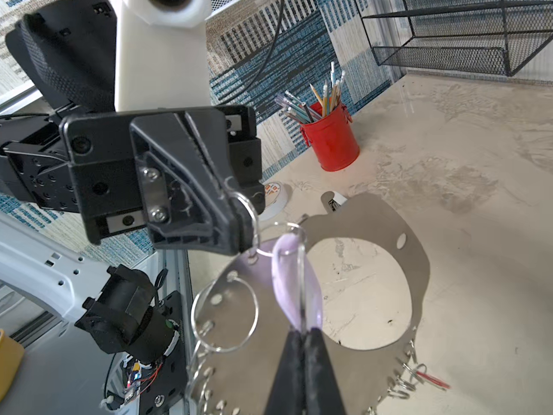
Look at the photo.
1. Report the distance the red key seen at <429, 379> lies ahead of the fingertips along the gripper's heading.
111 mm
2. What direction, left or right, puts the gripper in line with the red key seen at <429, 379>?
Right
